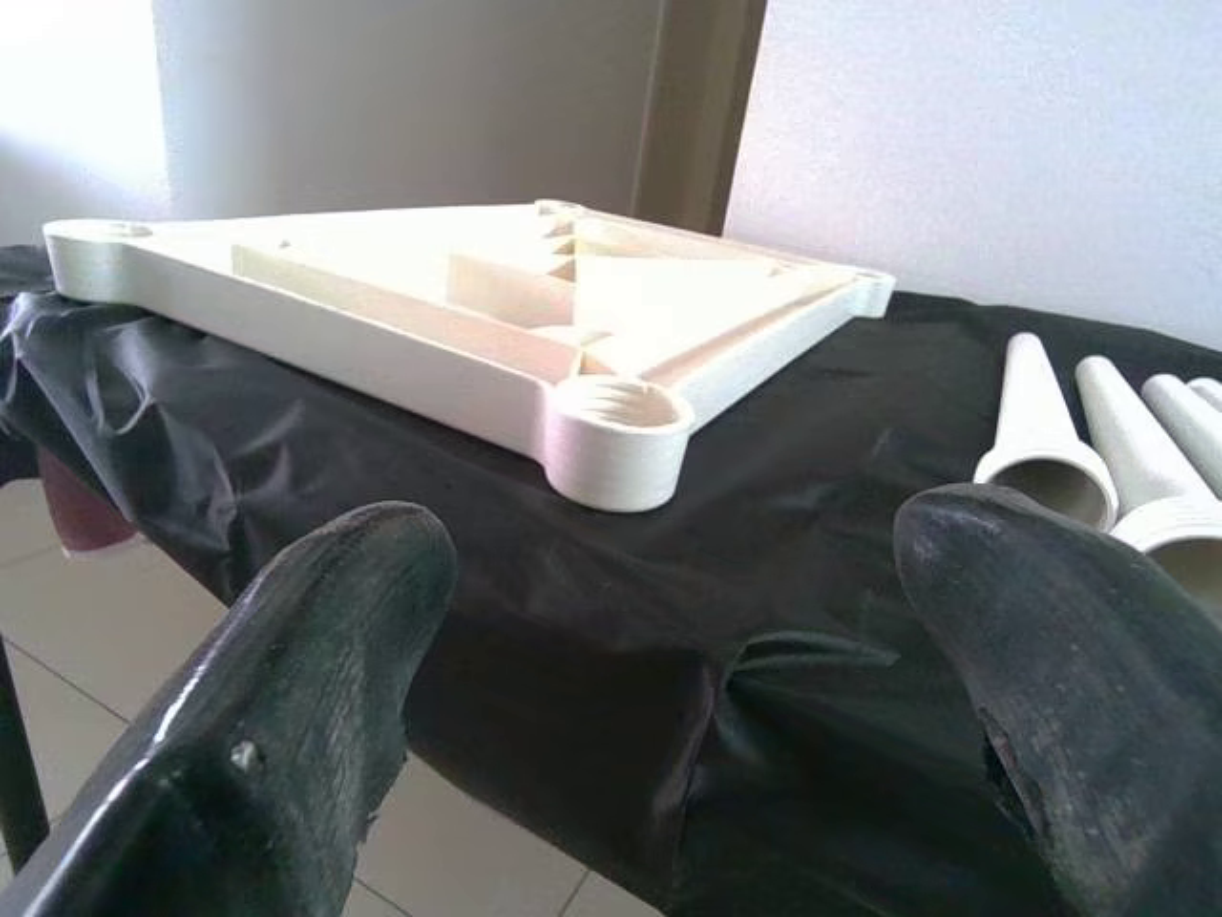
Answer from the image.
narrower than 8 cm, the round corner socket at [617, 430]? Reply YES or NO. YES
The round corner socket at [617, 430] — depth? I need it in centimeters. Number only. 24.9
